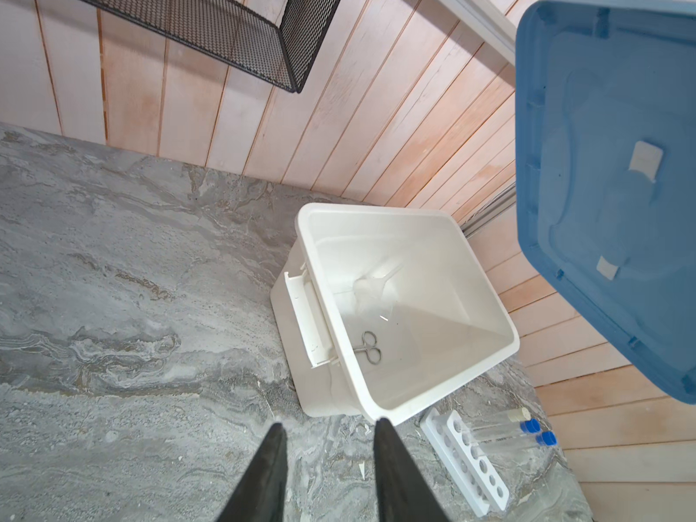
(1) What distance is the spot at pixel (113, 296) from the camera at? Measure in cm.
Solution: ~33.4 centimeters
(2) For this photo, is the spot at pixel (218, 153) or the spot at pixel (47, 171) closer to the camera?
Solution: The spot at pixel (47, 171)
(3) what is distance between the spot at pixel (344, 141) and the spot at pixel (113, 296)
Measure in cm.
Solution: ~43.1 centimeters
